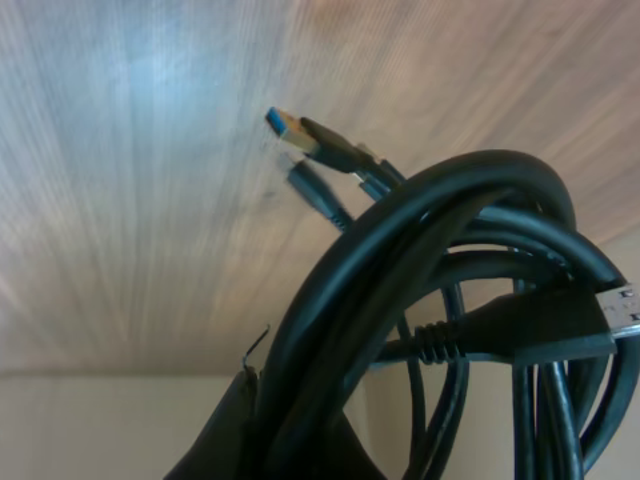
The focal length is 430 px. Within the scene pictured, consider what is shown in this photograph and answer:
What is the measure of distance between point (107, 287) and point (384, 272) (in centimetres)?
46.3

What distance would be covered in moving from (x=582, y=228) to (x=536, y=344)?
0.401 metres

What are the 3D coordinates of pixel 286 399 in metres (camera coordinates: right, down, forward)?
(-0.006, 0.027, 0.072)

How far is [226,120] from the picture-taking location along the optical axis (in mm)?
266

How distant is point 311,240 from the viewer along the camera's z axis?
0.417 meters

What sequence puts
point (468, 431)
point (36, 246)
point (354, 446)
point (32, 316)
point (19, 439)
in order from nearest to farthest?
point (354, 446) < point (36, 246) < point (32, 316) < point (468, 431) < point (19, 439)

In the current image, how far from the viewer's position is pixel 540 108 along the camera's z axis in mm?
291

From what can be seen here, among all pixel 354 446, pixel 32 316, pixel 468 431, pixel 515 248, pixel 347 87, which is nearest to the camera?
pixel 354 446

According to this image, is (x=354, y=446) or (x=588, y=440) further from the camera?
(x=588, y=440)

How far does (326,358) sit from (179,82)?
8.38 inches

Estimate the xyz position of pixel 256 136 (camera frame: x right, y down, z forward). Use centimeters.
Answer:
(-4.2, -6.8, 28.3)

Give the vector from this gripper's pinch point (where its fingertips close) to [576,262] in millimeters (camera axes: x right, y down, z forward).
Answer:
(68, -29, 10)

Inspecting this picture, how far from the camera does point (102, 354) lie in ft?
2.285

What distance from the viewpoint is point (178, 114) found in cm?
25.7

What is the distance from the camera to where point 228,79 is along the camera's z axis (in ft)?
0.785

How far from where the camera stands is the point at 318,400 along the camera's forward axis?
6.8cm

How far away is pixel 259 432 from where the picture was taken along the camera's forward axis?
69 millimetres

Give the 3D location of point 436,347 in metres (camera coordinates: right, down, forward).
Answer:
(0.030, 0.028, 0.114)

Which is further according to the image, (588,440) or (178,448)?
(178,448)

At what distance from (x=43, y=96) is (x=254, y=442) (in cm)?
24.7

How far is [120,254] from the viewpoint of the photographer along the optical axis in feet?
1.321

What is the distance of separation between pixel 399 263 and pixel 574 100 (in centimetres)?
27.2

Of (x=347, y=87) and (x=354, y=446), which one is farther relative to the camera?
(x=347, y=87)

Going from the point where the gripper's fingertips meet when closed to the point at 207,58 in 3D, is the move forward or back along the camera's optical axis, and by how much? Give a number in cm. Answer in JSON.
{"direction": "forward", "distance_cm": 13.1}

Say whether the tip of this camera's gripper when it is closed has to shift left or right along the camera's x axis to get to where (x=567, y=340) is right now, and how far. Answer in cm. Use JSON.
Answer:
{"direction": "right", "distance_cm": 6.6}

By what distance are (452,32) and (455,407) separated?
7.48 inches

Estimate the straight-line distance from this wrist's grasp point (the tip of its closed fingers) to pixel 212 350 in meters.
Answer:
0.675
